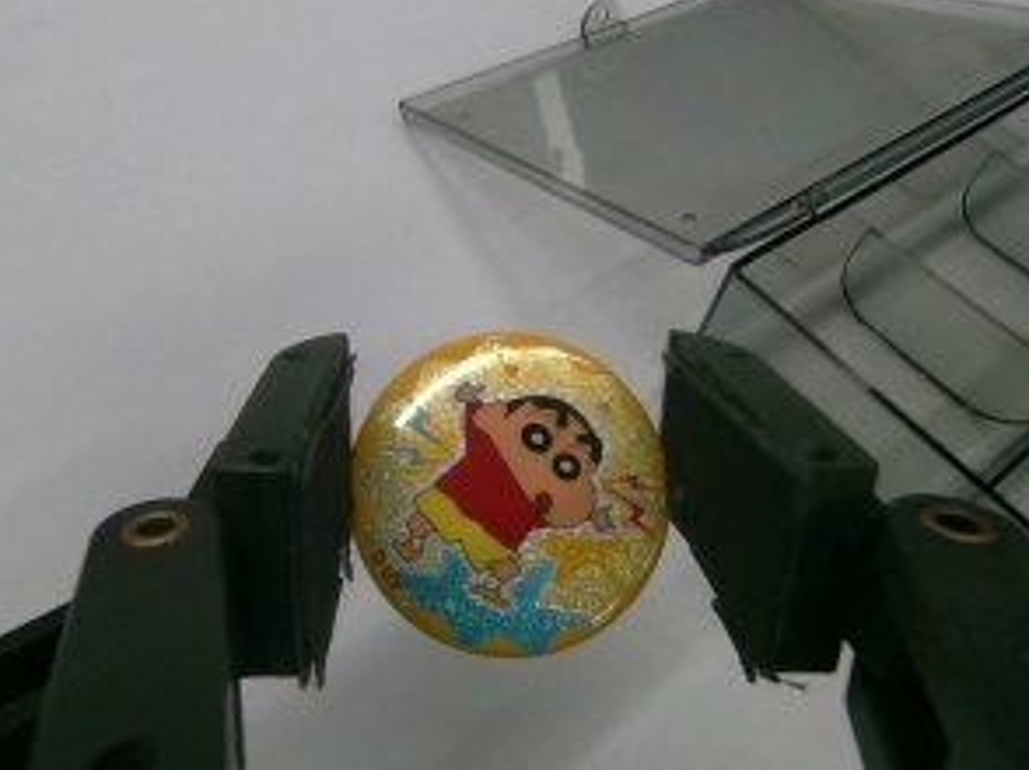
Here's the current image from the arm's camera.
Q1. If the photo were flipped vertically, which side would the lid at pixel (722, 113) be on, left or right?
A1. right

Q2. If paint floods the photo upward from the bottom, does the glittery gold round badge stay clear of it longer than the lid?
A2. no

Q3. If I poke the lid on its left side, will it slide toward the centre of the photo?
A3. no

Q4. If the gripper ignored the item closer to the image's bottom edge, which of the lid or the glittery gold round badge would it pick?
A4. the lid

